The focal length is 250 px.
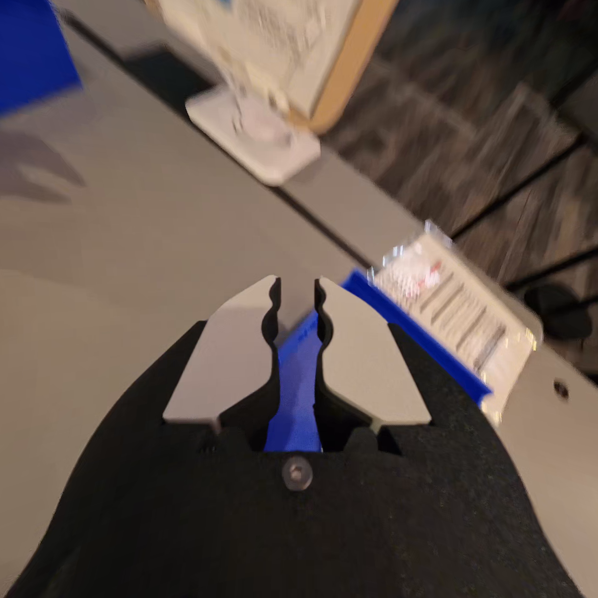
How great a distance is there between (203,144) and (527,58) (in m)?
4.770

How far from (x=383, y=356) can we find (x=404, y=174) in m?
1.957

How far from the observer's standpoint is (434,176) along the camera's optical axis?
1.771 meters

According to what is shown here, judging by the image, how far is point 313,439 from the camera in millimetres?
319

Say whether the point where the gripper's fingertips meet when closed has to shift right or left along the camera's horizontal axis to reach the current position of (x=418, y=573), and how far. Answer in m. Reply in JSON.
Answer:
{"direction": "right", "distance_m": 0.019}

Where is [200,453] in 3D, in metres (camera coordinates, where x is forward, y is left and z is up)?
(0.057, 0.022, -0.035)

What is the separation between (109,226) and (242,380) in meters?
0.402

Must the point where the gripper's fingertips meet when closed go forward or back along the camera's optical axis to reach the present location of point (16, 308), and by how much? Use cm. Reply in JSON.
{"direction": "forward", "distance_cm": 15.2}

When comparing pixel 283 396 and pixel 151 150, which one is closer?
pixel 283 396

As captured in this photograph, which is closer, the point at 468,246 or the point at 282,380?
the point at 282,380

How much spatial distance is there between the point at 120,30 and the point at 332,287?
0.751m

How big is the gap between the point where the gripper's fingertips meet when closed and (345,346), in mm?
67

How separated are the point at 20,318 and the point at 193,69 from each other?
54.3cm

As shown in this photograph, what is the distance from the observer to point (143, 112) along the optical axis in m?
0.441

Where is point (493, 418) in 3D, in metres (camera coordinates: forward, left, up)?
(0.381, -0.295, -0.181)

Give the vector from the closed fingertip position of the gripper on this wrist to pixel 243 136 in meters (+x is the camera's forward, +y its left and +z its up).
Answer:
(0.326, 0.103, 0.294)

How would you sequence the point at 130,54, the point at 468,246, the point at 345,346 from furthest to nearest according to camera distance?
the point at 468,246
the point at 130,54
the point at 345,346

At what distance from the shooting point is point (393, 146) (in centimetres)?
178.4

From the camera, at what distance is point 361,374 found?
0.074m

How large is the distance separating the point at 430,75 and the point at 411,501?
3.319m

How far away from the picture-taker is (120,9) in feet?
1.704

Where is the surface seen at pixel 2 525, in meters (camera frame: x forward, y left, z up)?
(0.231, 0.273, -0.208)

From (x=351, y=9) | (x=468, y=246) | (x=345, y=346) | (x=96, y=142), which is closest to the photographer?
(x=345, y=346)

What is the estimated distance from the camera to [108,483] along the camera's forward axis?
0.050m

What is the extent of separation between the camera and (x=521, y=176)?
6.701 feet

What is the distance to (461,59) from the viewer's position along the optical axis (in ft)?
8.563

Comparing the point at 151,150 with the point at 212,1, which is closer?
the point at 212,1
